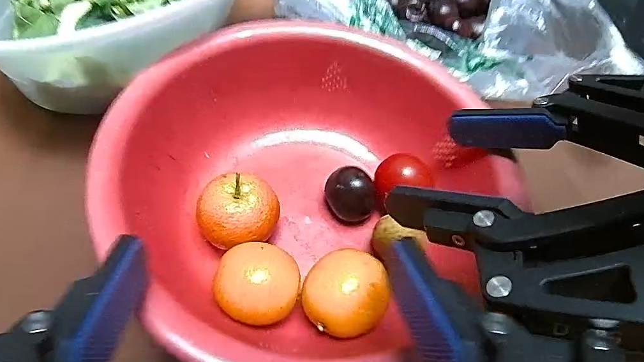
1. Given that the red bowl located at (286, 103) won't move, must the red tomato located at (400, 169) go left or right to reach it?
Left.
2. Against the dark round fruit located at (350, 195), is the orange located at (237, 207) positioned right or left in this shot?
Left.
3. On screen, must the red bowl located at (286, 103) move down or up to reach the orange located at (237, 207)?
Down.
